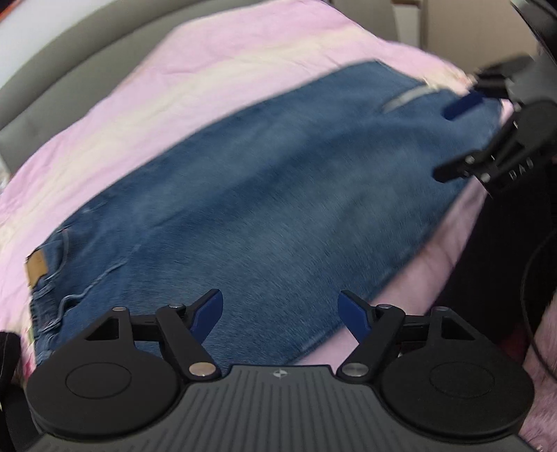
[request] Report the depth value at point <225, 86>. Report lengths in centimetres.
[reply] The camera is 58.1 cm from point <225, 86>.
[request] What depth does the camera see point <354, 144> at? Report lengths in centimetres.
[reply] 36.1 cm from the camera.
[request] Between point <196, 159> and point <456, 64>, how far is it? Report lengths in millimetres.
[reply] About 1892 mm.
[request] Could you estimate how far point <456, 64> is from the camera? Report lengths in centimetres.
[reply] It's 118.4 cm away.
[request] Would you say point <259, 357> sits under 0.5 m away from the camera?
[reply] Yes.
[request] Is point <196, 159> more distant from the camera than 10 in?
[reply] Yes.
